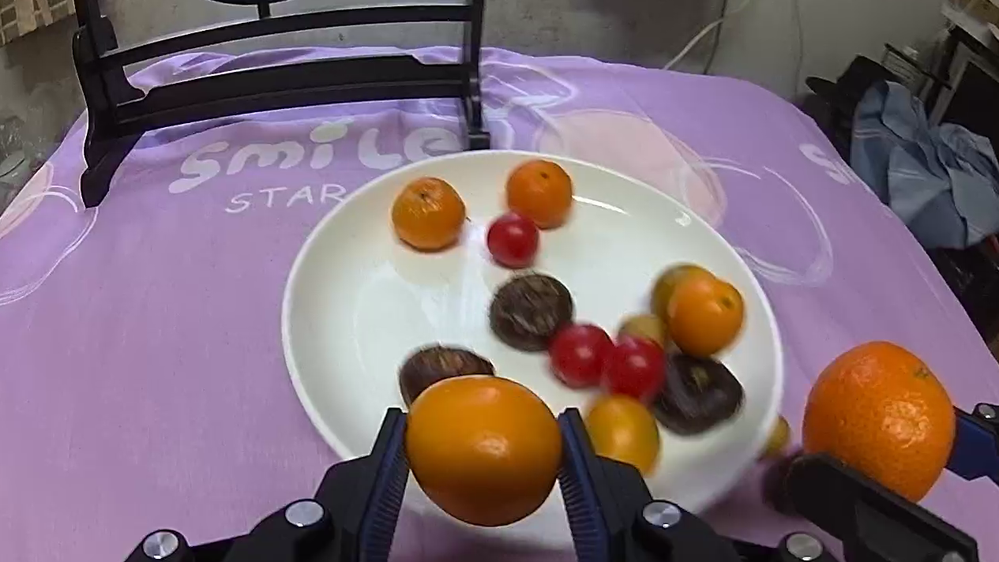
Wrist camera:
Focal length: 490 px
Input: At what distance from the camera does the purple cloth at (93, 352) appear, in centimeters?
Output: 21.9 centimeters
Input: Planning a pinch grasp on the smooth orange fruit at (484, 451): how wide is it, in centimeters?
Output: 3.6 centimeters
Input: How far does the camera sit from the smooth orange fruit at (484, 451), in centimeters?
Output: 10.0 centimeters
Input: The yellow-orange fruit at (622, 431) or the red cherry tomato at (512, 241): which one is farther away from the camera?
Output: The red cherry tomato
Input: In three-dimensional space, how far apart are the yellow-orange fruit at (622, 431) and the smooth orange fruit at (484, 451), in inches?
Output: 3.7 inches
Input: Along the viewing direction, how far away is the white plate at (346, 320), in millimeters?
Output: 242 millimeters
